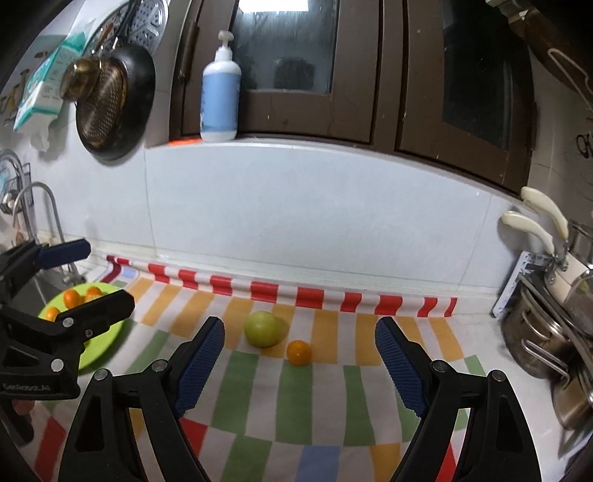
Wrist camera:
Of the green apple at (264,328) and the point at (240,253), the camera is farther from the point at (240,253).
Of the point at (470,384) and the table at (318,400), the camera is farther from the table at (318,400).
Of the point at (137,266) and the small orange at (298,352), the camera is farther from the point at (137,266).
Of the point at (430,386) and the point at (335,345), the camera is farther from the point at (335,345).
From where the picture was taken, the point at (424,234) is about 323 millimetres away.
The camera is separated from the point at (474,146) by 297 millimetres.
